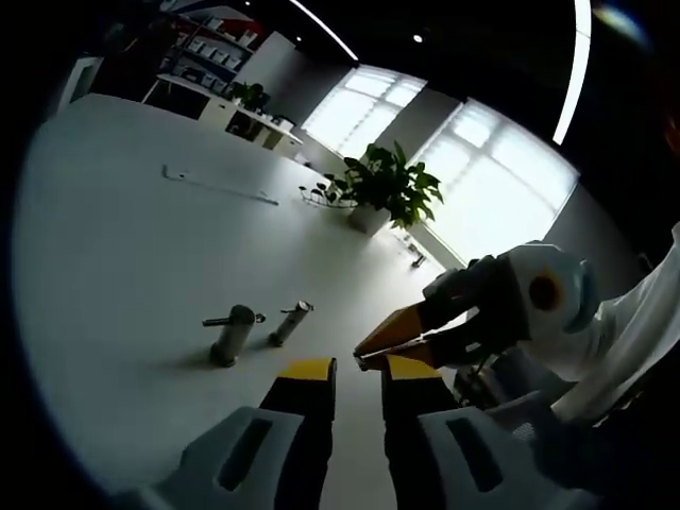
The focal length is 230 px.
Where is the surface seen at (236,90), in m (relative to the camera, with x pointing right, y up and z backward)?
(-1.576, 2.258, -2.067)

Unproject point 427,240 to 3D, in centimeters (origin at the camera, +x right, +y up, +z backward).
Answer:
(82.6, 21.4, -244.2)

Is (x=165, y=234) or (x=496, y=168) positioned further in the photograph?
(x=496, y=168)

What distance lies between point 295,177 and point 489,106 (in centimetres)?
278.9

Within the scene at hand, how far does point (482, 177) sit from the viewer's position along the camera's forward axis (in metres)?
2.162

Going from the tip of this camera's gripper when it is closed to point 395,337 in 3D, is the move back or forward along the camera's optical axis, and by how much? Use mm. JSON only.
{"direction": "forward", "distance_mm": 22}

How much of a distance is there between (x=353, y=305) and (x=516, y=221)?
242.0 centimetres

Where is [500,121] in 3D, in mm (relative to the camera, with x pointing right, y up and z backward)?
(1841, 1732, -1983)

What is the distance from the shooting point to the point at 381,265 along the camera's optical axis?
0.700 metres

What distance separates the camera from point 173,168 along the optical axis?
0.307m

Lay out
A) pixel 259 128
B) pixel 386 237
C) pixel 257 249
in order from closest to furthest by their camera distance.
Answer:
1. pixel 257 249
2. pixel 386 237
3. pixel 259 128

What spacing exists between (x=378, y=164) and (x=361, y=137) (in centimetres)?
266.0

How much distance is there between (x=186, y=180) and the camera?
1.032 feet

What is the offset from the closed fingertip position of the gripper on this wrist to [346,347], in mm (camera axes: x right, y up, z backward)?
(-13, -62, -175)

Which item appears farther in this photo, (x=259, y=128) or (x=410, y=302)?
(x=259, y=128)

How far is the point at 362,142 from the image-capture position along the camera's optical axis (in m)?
3.040

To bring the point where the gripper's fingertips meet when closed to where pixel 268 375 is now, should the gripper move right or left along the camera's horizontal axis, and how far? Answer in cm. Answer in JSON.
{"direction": "left", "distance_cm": 8.5}

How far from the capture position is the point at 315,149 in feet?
11.215

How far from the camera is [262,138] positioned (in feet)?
9.618

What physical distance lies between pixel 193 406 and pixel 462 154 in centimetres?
293.5

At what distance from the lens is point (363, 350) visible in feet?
0.445

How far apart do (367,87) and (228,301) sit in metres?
4.154

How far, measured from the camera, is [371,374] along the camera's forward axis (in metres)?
0.277

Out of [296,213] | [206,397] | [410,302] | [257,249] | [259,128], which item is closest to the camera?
[206,397]

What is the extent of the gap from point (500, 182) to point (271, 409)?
2.770 meters

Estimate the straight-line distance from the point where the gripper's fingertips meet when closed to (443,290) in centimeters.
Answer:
7.9

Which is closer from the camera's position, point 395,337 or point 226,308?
point 395,337
